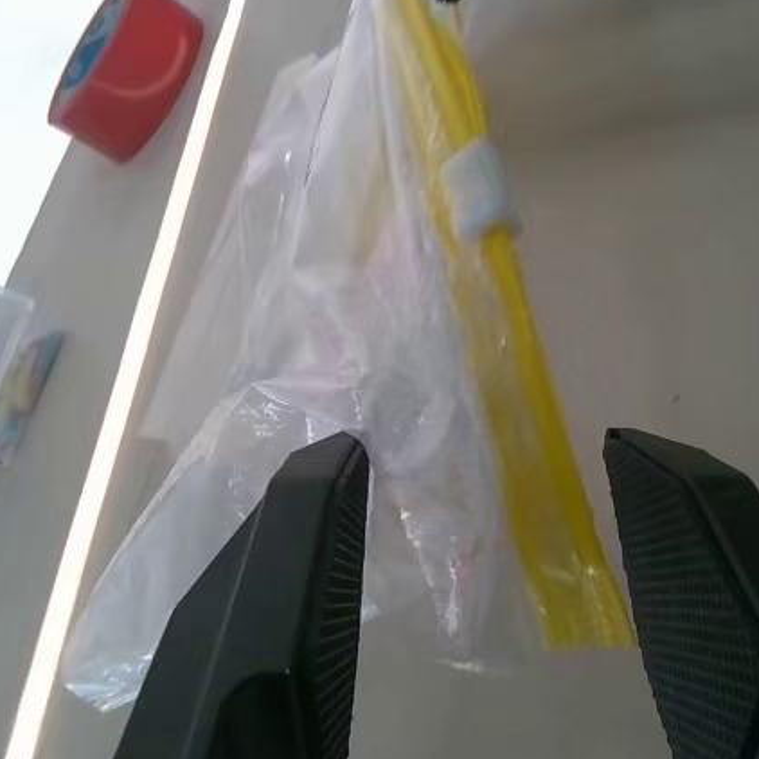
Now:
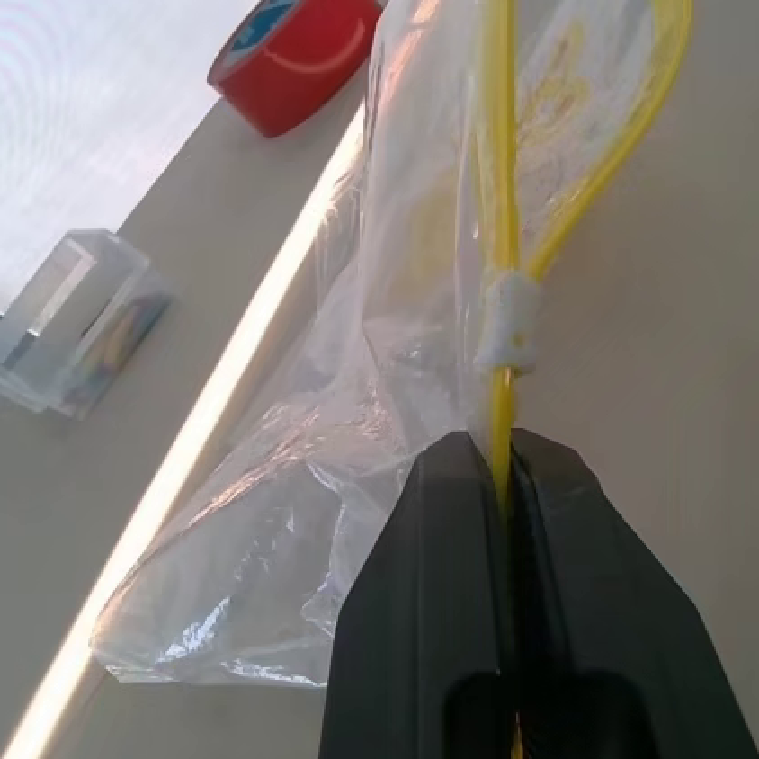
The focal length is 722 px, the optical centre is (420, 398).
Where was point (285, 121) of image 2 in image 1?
[132, 144]
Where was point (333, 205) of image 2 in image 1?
[187, 209]
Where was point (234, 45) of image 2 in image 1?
[67, 83]
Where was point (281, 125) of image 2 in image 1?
[130, 148]
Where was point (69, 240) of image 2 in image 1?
out of view
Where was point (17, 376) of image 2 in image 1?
out of view
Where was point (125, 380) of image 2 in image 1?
[39, 418]
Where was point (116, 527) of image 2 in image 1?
[58, 544]
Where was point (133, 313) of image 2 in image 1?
[32, 355]
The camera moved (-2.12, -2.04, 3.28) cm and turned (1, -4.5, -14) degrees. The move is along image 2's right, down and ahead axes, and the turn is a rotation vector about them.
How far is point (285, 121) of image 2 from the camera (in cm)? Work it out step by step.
Same point in image 1: (132, 144)
Lens distortion: small
With the camera's turn undone = (132, 144) rotated by (-1, 4.5, 14) degrees = (262, 111)
Disparity in x = 262 - 285 = -23 px
Pixels from centre = 262 - 420 = -158 px
Depth = (focal length * move right - pixels from centre * move ahead) / disparity = (722 * (-2.12) - (-158) * 3.28) / (-23) = (-1530.64 - (-518.24)) / (-23) = -1012.4 / (-23) = 44.0 cm
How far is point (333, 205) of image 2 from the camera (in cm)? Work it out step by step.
Same point in image 1: (187, 209)
Lens distortion: small
With the camera's turn undone = (187, 209) rotated by (-1, 4.5, 14) degrees = (298, 183)
Disparity in x = 298 - 333 = -35 px
Pixels from centre = 298 - 420 = -122 px
Depth = (focal length * move right - pixels from centre * move ahead) / disparity = (722 * (-2.12) - (-122) * 3.28) / (-35) = (-1530.64 - (-400.16)) / (-35) = -1130.48 / (-35) = 32.3 cm
